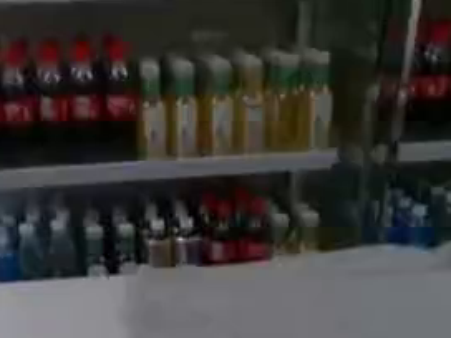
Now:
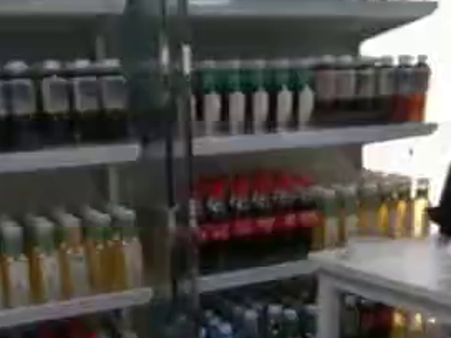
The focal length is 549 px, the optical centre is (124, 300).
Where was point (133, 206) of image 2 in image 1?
[328, 48]
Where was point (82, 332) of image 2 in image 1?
[245, 196]
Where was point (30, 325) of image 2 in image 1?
[192, 181]
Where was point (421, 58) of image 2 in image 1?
out of view
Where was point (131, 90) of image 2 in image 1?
out of view
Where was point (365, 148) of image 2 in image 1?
out of view
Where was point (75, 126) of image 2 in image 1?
out of view
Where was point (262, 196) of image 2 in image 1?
out of view
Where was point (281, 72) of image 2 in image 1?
out of view
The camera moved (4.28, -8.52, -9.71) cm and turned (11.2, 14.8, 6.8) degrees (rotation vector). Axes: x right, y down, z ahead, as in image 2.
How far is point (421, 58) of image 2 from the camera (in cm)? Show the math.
Match in image 1: out of view, so can't triangulate
Depth ≈ 160.3 cm
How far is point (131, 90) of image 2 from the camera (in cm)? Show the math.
Match in image 1: out of view, so can't triangulate
Depth ≈ 134.4 cm
